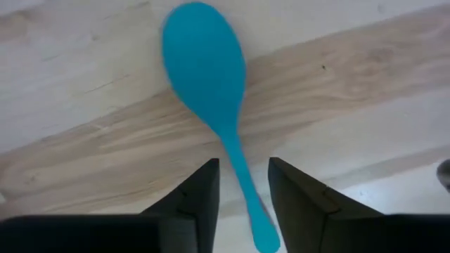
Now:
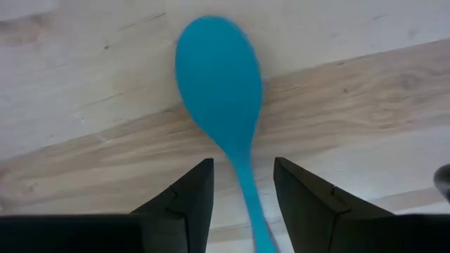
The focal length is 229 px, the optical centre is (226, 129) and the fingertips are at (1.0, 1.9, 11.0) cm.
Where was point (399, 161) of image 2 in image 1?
[379, 131]
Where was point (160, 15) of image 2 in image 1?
[143, 3]
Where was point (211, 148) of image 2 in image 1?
[203, 128]
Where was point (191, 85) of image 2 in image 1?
[178, 69]
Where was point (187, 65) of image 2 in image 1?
[173, 51]
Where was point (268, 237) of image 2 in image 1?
[262, 211]
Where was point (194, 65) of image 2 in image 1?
[179, 49]
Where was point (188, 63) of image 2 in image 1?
[173, 49]
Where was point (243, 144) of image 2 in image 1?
[231, 125]
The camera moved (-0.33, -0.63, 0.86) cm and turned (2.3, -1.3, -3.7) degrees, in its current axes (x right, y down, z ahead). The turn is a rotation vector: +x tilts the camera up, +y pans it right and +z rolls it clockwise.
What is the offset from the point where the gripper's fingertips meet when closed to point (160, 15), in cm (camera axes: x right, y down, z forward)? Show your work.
Match in image 1: (143, 3)
Lens distortion: small
Without the rotation = (143, 3) rotated by (-2.3, 1.3, 3.7) degrees = (158, 11)
Parallax in y = 11 − 15 = -4 px, too small to triangulate
Estimated depth ≈ 9.9 cm
Right of the camera = (x − centre x) × depth ÷ focal length = (160 − 226) × 9.9 ÷ 229 = -2.9 cm
Down from the camera = (y − centre y) × depth ÷ focal length = (15 − 129) × 9.9 ÷ 229 = -4.9 cm
From the fingertips = (right, down, depth) − fingertips = (-2.9, -4.9, 9.9) − (1.0, 1.9, 11.0) = (-3.9, -6.8, -1.1) cm
Would the fingertips close on that exact spot? no
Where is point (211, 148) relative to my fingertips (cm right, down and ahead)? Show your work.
Match in image 1: (203, 128)
Lens distortion: small
Without the rotation = (203, 128) rotated by (-2.3, 1.3, 3.7) degrees = (208, 136)
Parallax in y = 136 − 148 = -12 px
Pixels from centre = 136 − 129 = 7 px
Depth = (focal length × move down − pixels from centre × move ahead) ÷ parallax = (229 × (-0.63) − 7 × 0.86) ÷ (-12) = (-144.27 − 6.02) ÷ (-12) = -150.29 ÷ (-12) = 12.5 cm
Right of the camera = (x − centre x) × depth ÷ focal length = (211 − 226) × 12.5 ÷ 229 = -0.8 cm
Down from the camera = (y − centre y) × depth ÷ focal length = (148 − 129) × 12.5 ÷ 229 = 1.0 cm
From the fingertips = (right, down, depth) − fingertips = (-0.8, 1.0, 12.5) − (1.0, 1.9, 11.0) = (-1.8, -0.9, 1.5) cm
Would the fingertips close on that exact spot? no
